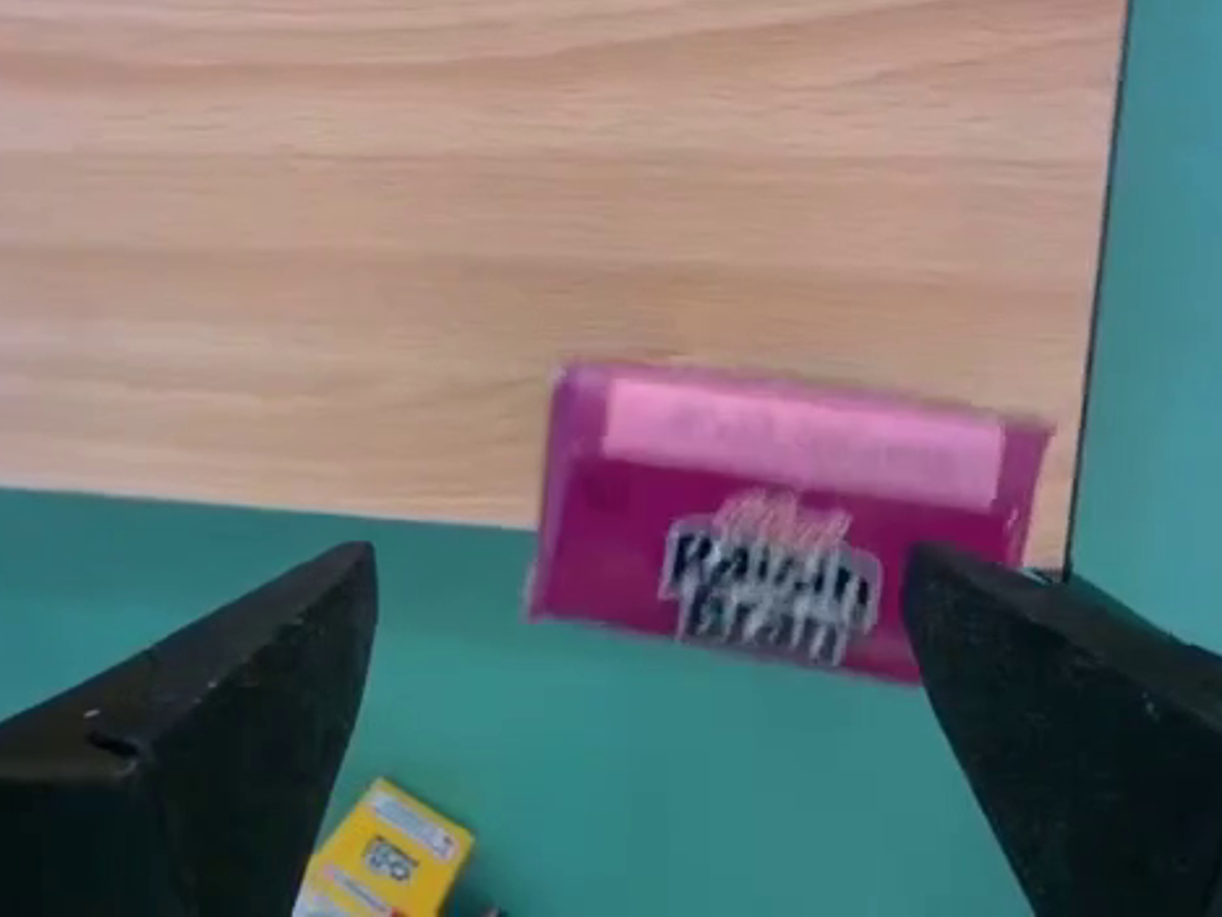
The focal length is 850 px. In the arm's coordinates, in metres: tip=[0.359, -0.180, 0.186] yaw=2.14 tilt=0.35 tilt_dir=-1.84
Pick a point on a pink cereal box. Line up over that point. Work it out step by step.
Pink cereal box: pixel (789, 521)
Going straight down, the gripper lands at: (677, 560)
Offset right in the image ~ 0.016 m
Offset up in the image ~ 0.006 m
Image right, in the arm's axes = (cos(yaw), sin(yaw)) = (cos(2.14), sin(2.14)) = (-0.539, 0.842)
Image up, in the arm's axes = (-sin(yaw), cos(yaw)) = (-0.842, -0.539)
Move = offset right * image right + offset up * image up = 0.016 * (-0.539, 0.842) + 0.006 * (-0.842, -0.539) = (-0.014, 0.010) m
New position = tip + move = (0.359, -0.180) + (-0.014, 0.010) = (0.345, -0.170) m
Length of the move = sqrt((-0.014)**2 + 0.010**2) = 0.017 m
Lined up to begin with (within 0.02 m)? 0.017 < 0.02, so yes
